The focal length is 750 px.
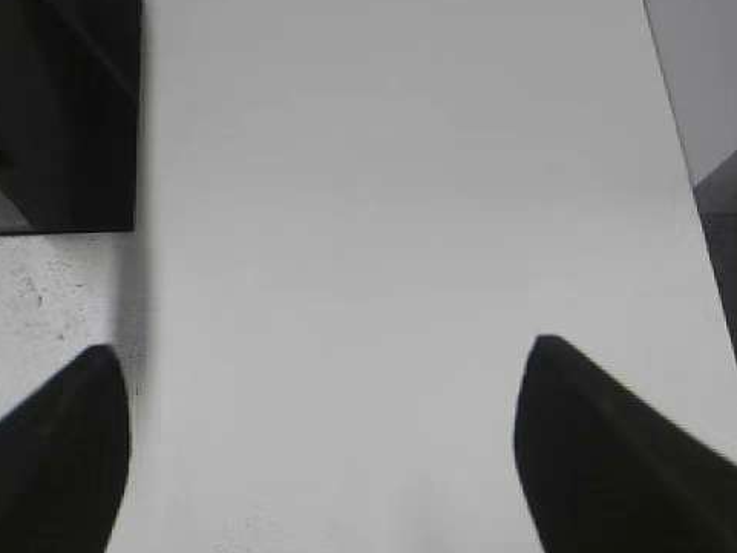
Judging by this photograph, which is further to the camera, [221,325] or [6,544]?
[221,325]

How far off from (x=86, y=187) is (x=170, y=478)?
15.8 cm

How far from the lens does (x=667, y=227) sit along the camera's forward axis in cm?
41.7

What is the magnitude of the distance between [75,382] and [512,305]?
12.49 inches

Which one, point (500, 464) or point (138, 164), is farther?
point (138, 164)

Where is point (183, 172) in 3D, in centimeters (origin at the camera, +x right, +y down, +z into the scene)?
(-10.2, -5.7, 40.6)

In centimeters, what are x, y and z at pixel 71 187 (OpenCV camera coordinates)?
(-15.6, -4.7, 38.7)

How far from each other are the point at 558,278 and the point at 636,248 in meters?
0.047

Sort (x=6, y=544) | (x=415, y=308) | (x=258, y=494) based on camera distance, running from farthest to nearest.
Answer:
(x=415, y=308)
(x=258, y=494)
(x=6, y=544)

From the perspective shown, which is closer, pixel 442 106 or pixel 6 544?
pixel 6 544

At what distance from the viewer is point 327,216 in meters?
0.404

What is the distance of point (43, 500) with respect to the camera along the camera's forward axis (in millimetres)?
86

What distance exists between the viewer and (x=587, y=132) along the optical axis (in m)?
0.431

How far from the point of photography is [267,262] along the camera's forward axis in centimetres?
39.4

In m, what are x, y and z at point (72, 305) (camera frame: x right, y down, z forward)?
(-0.151, 0.015, 0.379)

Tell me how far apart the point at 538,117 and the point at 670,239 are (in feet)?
0.322

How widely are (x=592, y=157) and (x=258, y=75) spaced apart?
195 mm

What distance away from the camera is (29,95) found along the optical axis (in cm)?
32.4

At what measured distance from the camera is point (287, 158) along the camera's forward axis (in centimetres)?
41.3

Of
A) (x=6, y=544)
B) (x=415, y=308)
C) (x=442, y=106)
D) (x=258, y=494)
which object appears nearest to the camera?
(x=6, y=544)

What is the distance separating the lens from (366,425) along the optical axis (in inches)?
14.70

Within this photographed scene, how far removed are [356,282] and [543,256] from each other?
0.101 metres

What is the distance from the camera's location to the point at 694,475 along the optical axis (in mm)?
82
